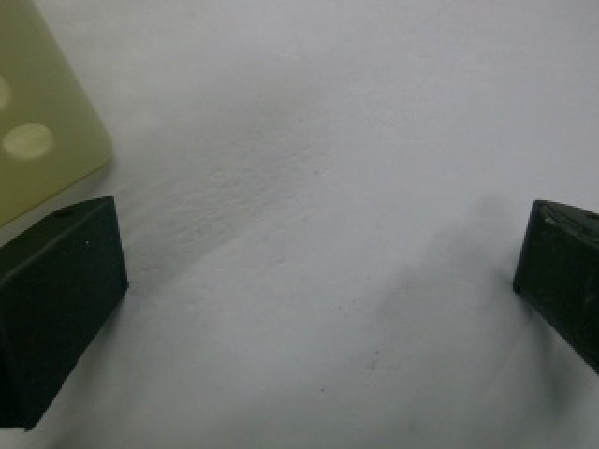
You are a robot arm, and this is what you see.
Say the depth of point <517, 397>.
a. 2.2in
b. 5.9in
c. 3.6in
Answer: c
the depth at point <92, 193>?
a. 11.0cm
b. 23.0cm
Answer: a
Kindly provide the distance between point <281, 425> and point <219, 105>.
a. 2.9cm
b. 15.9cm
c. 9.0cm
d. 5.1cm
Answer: c
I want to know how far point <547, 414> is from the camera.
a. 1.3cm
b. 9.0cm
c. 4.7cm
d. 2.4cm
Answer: b
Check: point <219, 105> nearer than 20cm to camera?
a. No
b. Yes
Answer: b
